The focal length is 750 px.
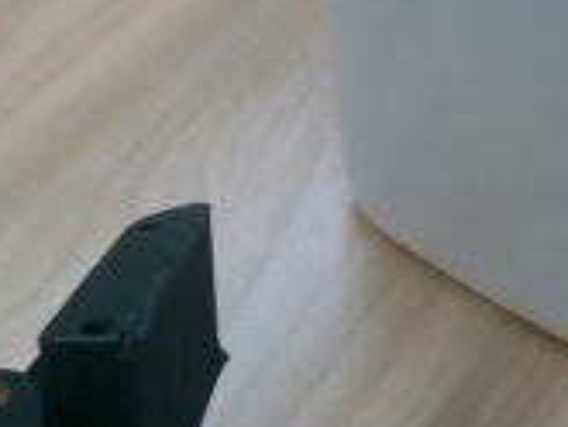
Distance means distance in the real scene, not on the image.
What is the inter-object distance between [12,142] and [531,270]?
0.135 m

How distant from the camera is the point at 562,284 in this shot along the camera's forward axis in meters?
0.144

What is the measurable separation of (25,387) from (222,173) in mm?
120

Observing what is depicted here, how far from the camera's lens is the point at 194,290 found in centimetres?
9.9

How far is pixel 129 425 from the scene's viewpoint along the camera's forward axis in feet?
0.244

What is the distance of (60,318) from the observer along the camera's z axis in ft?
0.257

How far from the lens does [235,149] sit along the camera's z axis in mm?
194

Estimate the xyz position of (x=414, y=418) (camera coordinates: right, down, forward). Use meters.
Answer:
(0.027, 0.042, 0.149)

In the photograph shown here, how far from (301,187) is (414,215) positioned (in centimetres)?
3.6

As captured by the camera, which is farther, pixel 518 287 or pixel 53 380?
pixel 518 287

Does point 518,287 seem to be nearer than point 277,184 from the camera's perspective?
Yes

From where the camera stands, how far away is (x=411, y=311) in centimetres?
16.3

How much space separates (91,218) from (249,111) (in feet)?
0.161

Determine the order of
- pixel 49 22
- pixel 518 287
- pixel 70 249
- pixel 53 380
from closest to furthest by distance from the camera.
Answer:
pixel 53 380, pixel 518 287, pixel 70 249, pixel 49 22

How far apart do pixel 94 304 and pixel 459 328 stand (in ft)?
0.326

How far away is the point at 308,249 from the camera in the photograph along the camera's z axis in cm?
17.4

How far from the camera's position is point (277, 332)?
163mm

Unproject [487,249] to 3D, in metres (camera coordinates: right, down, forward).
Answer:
(0.042, 0.007, 0.151)

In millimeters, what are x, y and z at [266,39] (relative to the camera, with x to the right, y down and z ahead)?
(-4, -49, 216)

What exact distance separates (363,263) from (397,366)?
0.026 metres

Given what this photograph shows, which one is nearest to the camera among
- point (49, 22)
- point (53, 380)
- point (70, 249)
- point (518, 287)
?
point (53, 380)

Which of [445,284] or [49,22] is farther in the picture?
[49,22]

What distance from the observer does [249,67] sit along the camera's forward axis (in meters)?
0.210
